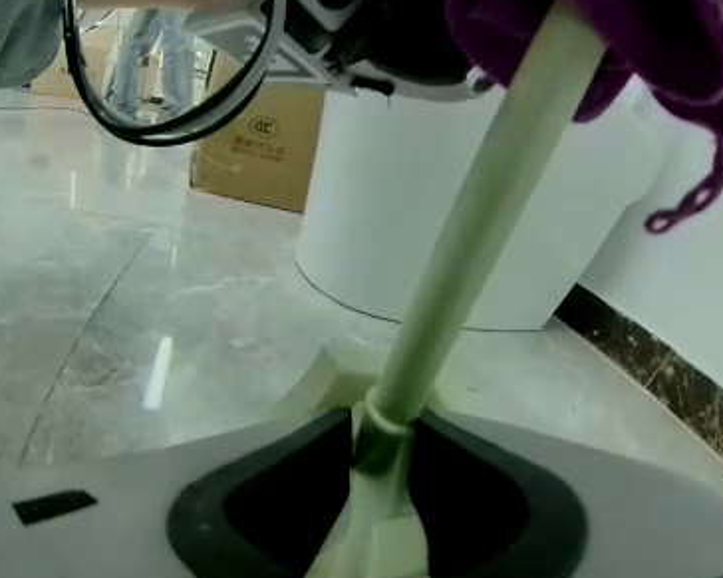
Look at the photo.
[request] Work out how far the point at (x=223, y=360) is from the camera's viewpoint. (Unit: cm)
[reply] 24.2
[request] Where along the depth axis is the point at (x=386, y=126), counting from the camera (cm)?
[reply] 28.2
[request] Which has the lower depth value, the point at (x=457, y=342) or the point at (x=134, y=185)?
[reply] point at (x=457, y=342)
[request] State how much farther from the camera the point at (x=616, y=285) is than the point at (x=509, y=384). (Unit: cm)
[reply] 16.5
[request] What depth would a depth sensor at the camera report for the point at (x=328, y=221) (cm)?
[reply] 35.4
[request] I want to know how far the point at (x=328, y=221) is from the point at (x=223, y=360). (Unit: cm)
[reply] 19.8
